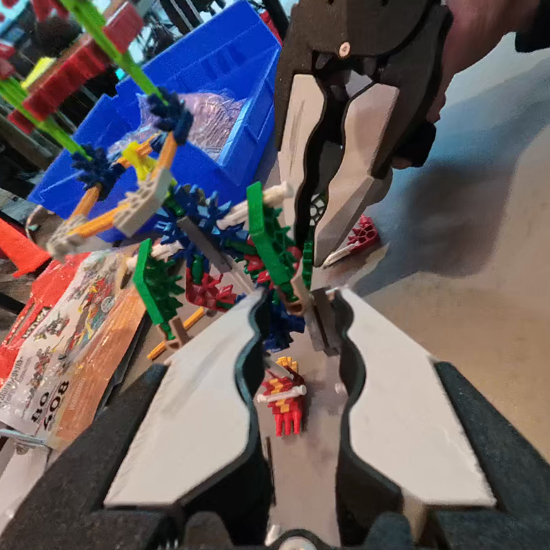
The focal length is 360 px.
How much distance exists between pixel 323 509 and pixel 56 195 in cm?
46.1

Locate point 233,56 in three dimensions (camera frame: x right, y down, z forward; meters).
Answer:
(-0.046, -0.254, 0.485)

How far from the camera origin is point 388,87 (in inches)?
7.40

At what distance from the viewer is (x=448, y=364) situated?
0.088 metres

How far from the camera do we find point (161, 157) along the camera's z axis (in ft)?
0.382

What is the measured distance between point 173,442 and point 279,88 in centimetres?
21.3

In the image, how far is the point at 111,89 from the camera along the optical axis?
8.198 ft

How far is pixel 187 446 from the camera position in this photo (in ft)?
0.226

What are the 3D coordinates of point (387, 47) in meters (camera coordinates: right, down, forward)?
(0.054, -0.103, 0.183)

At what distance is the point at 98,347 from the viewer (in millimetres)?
364

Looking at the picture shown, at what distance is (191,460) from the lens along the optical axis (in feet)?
0.217

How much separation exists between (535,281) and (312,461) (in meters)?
0.158

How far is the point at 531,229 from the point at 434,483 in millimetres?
198

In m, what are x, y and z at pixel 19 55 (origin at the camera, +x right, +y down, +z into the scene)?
(-1.485, -1.243, 2.493)

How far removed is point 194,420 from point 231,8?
0.488m

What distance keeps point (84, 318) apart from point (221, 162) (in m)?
0.253

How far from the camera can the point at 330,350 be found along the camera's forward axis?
17.3cm

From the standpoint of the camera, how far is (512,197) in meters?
0.222
